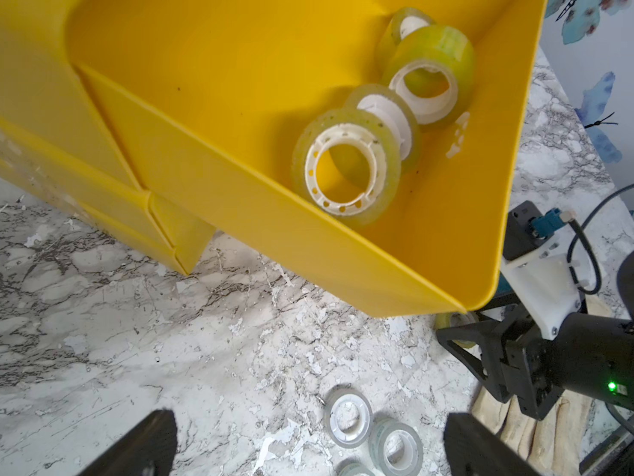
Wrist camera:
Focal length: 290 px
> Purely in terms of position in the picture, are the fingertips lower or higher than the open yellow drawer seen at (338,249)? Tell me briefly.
In the picture, the fingertips appear lower than the open yellow drawer seen at (338,249).
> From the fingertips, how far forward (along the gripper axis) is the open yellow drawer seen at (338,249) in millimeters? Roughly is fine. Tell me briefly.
Approximately 22 mm.
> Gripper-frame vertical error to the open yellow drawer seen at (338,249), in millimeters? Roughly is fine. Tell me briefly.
Shift 50 mm up.
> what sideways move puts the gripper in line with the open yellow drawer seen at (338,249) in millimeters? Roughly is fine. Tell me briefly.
That's 9 mm to the right.
